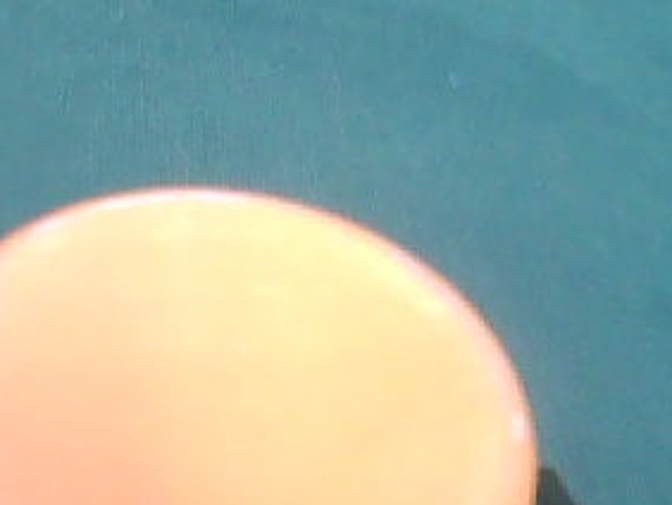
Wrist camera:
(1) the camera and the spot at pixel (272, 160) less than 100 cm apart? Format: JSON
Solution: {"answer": true}
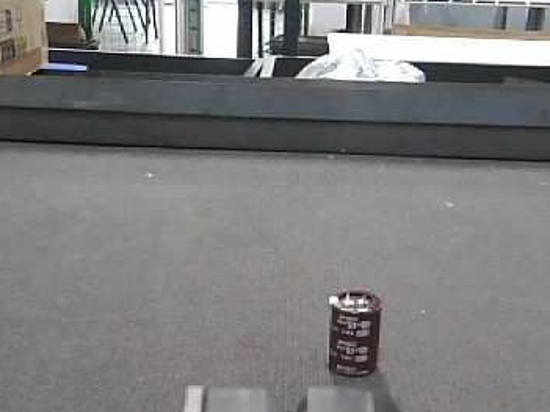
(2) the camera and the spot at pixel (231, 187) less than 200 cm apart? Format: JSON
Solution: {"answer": true}
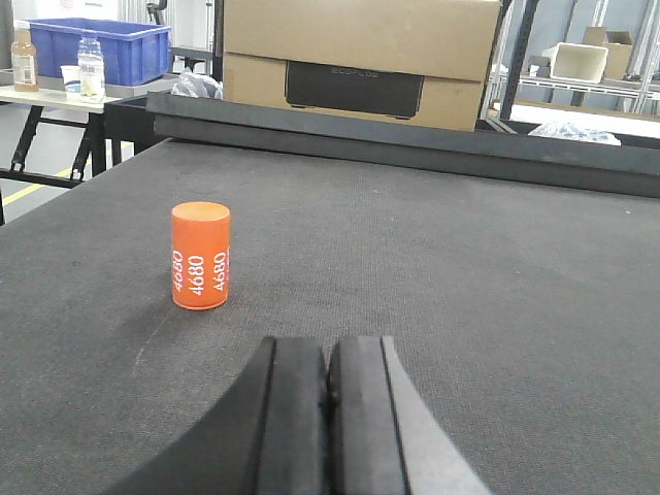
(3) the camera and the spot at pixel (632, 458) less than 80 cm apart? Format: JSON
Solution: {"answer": true}
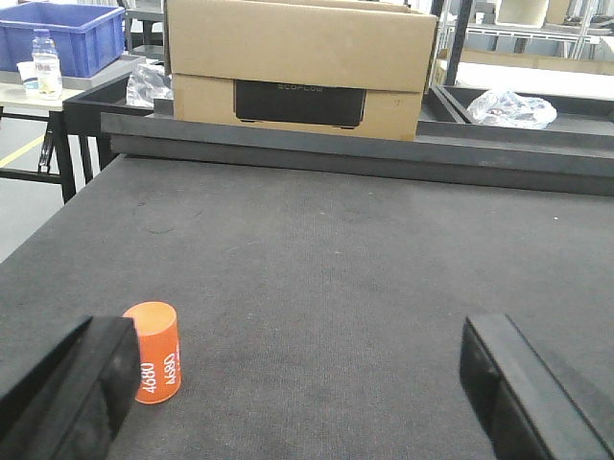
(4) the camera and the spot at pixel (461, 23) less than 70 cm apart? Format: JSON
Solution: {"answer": false}
